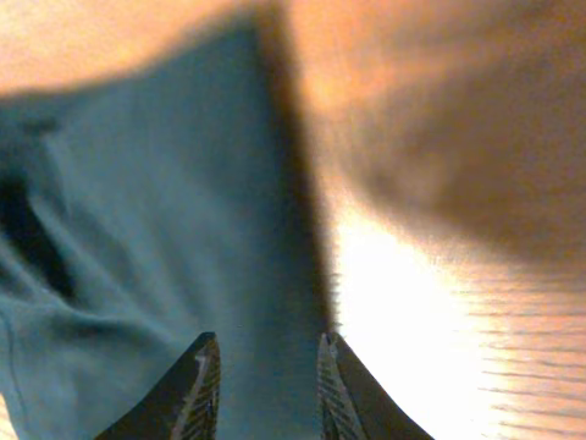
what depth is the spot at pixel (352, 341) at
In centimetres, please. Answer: ~15.5 centimetres.
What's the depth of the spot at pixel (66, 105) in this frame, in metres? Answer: ~0.198 metres.
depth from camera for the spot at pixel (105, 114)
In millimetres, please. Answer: ~189 millimetres.
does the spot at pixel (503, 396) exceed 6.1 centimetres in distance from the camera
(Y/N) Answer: Y.
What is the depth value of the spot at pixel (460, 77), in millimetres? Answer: ~133 millimetres.
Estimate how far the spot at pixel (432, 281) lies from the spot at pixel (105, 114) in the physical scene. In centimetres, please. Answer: ~16.6 centimetres.
